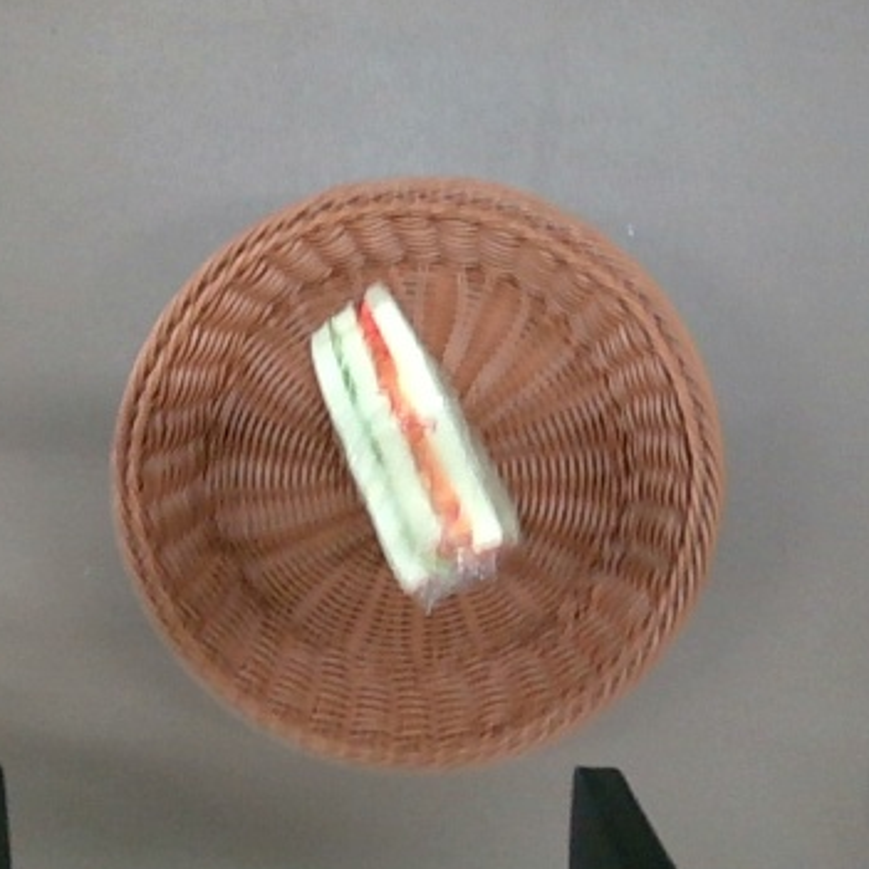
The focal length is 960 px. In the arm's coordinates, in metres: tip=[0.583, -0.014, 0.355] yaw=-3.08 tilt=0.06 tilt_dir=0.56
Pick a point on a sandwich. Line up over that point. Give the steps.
Sandwich: at (412, 446)
Where the gripper would land: (365, 481)
Error right in the picture: about 0.021 m
Error up in the picture: about 0.014 m
Picture right, in the arm's axes = (cos(yaw), sin(yaw)) = (cos(-3.08), sin(-3.08)) = (-0.998, -0.062)
Picture up, in the arm's axes = (-sin(yaw), cos(yaw)) = (0.062, -0.998)
Move = error right * picture right + error up * picture up = 0.021 * (-0.998, -0.062) + 0.014 * (0.062, -0.998) = (-0.020, -0.015) m
Target = tip + move = (0.583, -0.014) + (-0.020, -0.015) = (0.563, -0.029) m
Distance to move = sqrt((-0.020)^2 + (-0.015)^2) = 0.025 m
Already lined up (within 0.02 m)? 0.025 >= 0.02, so no
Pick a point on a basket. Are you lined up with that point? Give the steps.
Basket: at (238, 536)
Where the gripper would land: (365, 481)
Error right in the picture: about -0.072 m
Error up in the picture: about -0.050 m
Picture right, in the arm's axes = (cos(yaw), sin(yaw)) = (cos(-3.08), sin(-3.08)) = (-0.998, -0.062)
Picture up, in the arm's axes = (-sin(yaw), cos(yaw)) = (0.062, -0.998)
Move = error right * picture right + error up * picture up = -0.072 * (-0.998, -0.062) + (-0.050) * (0.062, -0.998) = (0.069, 0.054) m
Target = tip + move = (0.583, -0.014) + (0.069, 0.054) = (0.652, 0.040) m
Distance to move = sqrt(0.069^2 + 0.054^2) = 0.088 m
Lined up (within 0.02 m)? 0.088 >= 0.02, so no
